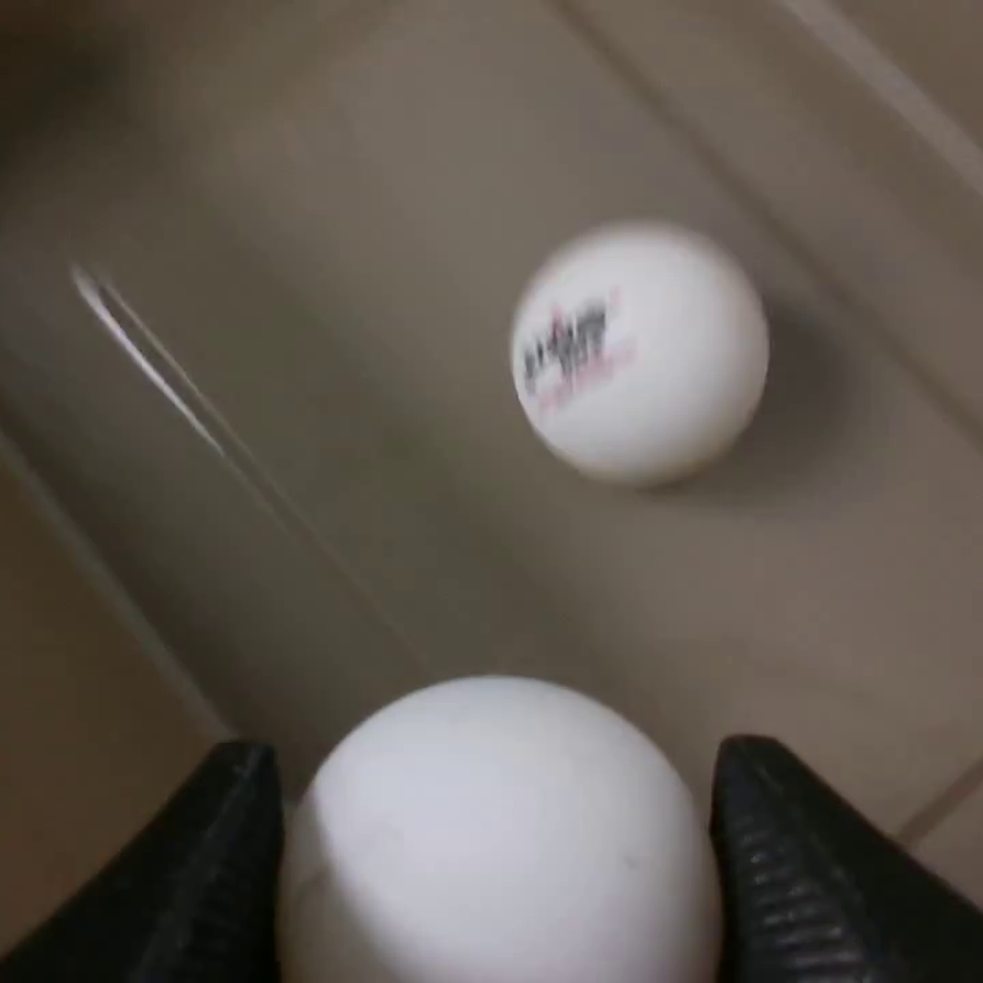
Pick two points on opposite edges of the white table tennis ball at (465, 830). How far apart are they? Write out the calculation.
True span ≈ 3.5 cm
Edges: (288, 830), (703, 830)
Apparent span = 703 − 288 = 415 px
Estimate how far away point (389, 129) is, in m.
0.246
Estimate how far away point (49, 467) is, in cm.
23.8
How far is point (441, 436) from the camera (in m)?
0.232
